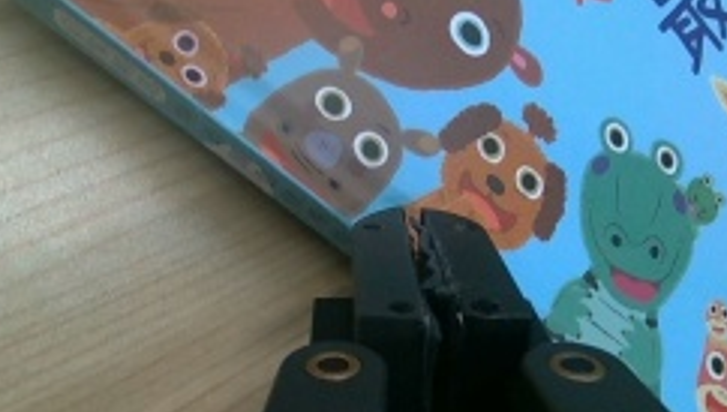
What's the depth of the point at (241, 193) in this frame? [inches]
4.7 in

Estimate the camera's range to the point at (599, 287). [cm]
13.0 cm

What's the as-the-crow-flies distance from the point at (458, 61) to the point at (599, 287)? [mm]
52 mm

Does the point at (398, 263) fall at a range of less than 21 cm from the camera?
yes

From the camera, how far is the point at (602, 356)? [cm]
7.3 cm

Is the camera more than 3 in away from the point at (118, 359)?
yes

